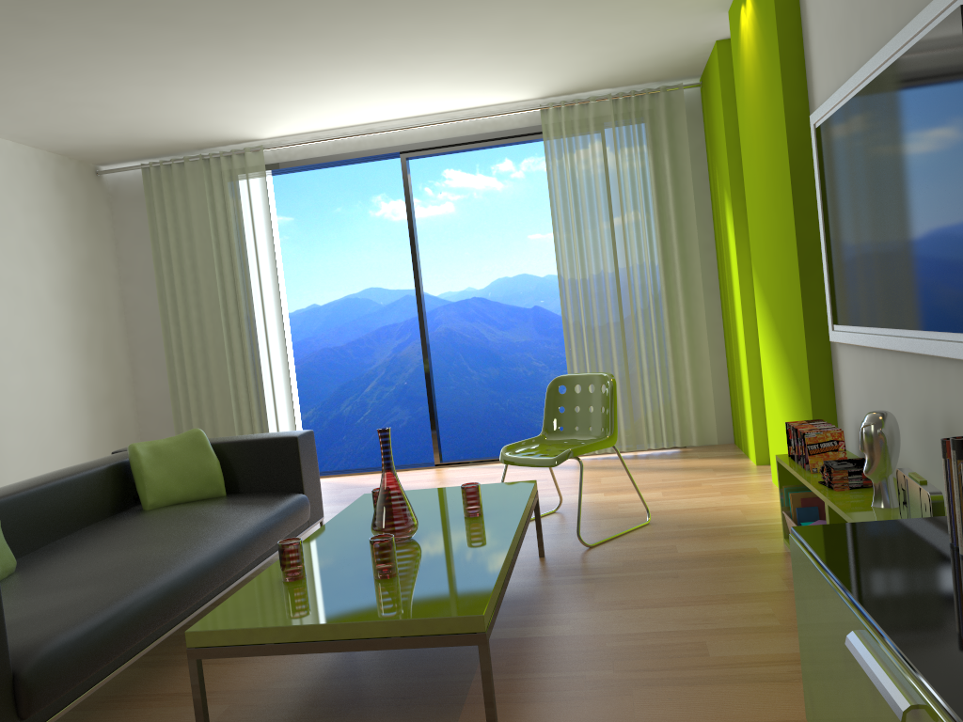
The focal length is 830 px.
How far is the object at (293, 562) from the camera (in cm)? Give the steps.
Edge pixels: (288, 538), (294, 581)
True size ~ 13.7 cm
Size in the image = sqrt((294 - 288)**2 + (581 - 538)**2) = 43 px
Distance = focal length * true size / size in the image = 830 * 13.7 / 43 = 264.4 cm
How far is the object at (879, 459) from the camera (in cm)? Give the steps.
Edge pixels: (879, 411), (879, 508)
True size ~ 30.1 cm
Size in the image = 508 - 411 = 97 px
Distance = focal length * true size / size in the image = 830 * 30.1 / 97 = 257.6 cm
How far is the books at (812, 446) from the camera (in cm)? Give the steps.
Edge pixels: (787, 446), (845, 446)
True size ~ 22.9 cm
Size in the image = 845 - 787 = 58 px
Distance = focal length * true size / size in the image = 830 * 22.9 / 58 = 327.7 cm
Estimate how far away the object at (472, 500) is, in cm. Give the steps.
Edge pixels: (470, 482), (474, 517)
True size ~ 13.6 cm
Size in the image = sqrt((474 - 470)**2 + (517 - 482)**2) = 35 px
Distance = focal length * true size / size in the image = 830 * 13.6 / 35 = 322.5 cm
